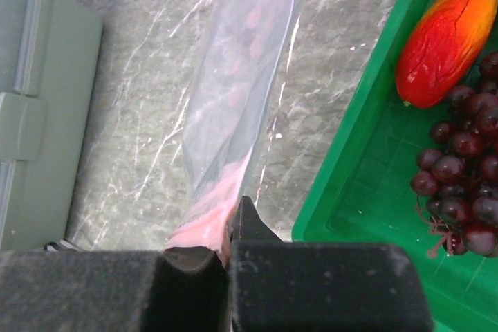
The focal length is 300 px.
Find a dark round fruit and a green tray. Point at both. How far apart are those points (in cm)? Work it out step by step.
Dark round fruit: at (492, 214), depth ≈ 19.6 cm
Green tray: at (357, 209), depth ≈ 30.5 cm
Difference across the image ≈ 5.2 cm
Depth difference = 30.5 - 19.6 = 10.9 cm
Distance = sqrt(difference across the image^2 + depth difference^2) = sqrt(5.2^2 + 10.9^2) = 12.1 cm
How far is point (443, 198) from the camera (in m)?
0.232
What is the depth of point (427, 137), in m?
0.278
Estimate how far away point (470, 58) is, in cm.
23.7
